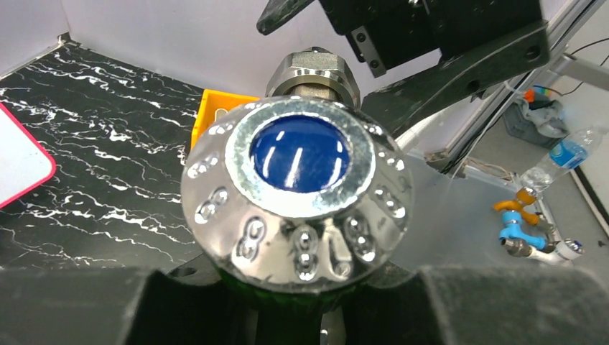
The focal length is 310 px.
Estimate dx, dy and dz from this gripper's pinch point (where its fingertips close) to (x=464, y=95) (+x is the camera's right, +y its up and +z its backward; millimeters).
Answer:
(94, 62, -22)

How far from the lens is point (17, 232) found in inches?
17.89

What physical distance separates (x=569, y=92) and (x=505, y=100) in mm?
2764

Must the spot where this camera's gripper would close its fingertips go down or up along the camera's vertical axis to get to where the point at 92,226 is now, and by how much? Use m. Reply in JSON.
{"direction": "down", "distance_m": 0.063}

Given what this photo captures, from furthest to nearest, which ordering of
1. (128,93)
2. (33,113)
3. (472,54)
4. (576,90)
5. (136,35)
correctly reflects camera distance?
(576,90), (136,35), (128,93), (33,113), (472,54)

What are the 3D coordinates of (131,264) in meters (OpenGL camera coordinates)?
(-0.252, -0.134, -0.462)

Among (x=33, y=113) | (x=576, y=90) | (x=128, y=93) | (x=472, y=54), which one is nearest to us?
(x=472, y=54)

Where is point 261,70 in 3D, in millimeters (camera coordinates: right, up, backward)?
(-92, 255, -751)

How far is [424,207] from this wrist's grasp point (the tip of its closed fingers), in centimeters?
61.2

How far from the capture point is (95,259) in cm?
45.5

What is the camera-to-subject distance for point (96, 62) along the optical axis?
749mm

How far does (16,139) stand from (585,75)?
0.98m

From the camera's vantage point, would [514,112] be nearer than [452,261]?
No

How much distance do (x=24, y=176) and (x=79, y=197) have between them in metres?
0.08

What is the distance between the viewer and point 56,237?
18.20 inches

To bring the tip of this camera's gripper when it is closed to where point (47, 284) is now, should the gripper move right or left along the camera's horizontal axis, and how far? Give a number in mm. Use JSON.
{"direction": "left", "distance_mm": 25}

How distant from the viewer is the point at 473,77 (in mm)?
168

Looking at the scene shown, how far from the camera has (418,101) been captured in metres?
0.16

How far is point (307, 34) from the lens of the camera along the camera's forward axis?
671mm

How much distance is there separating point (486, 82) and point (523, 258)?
64.7 cm

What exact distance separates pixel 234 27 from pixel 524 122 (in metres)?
2.74

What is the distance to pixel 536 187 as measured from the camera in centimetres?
80.2

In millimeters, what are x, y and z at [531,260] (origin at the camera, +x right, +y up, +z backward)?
(491, -179, -646)

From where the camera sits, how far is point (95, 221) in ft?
1.62

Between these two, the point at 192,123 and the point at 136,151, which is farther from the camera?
the point at 192,123

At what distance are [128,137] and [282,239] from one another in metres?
0.68
